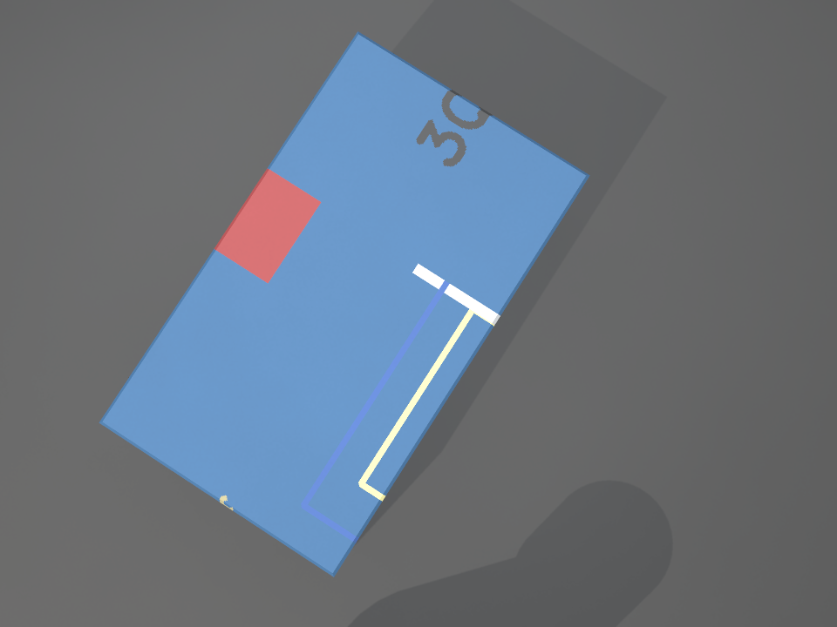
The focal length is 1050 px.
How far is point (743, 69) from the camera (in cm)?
31.4
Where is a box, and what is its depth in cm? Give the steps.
Pixel: (344, 302)
Endpoints: (216, 499), (470, 101)
Size in pixels = √((470 - 216)² + (499 - 101)²) = 472 px
Real size ≈ 12.0 cm
Depth = focal length · real size / size in pixels = 1050 · 12.0 / 472 = 26.7 cm
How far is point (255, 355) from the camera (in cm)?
26.6
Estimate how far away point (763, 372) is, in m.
0.307
